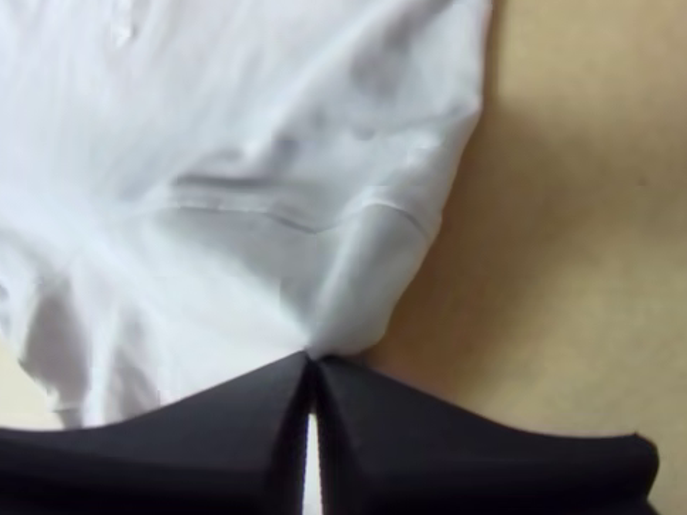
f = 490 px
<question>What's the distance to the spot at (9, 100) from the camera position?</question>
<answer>20.6 cm.</answer>
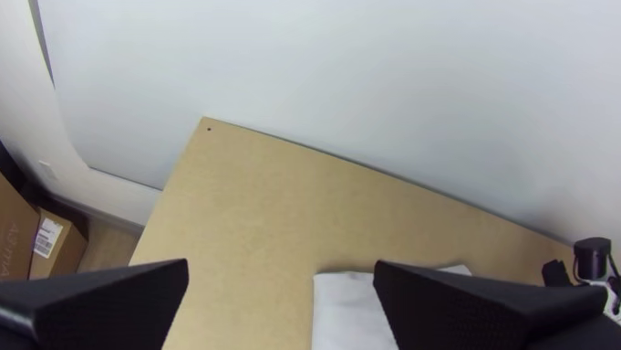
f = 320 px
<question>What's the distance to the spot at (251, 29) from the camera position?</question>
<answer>41.7 cm.</answer>
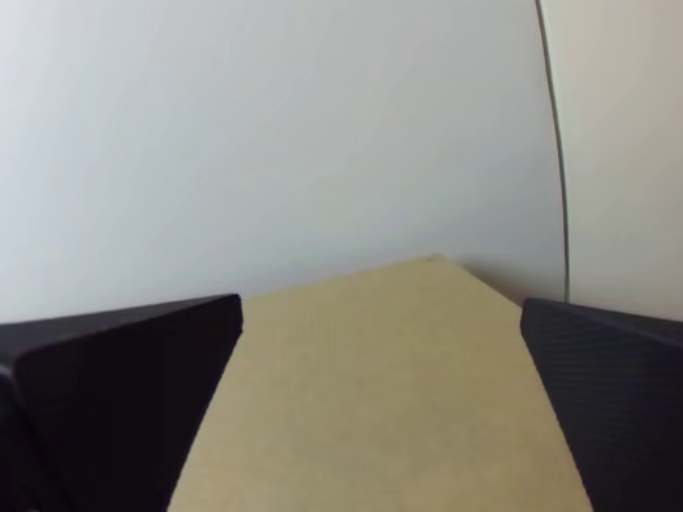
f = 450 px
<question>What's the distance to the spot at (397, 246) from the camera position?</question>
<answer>62.6 cm.</answer>
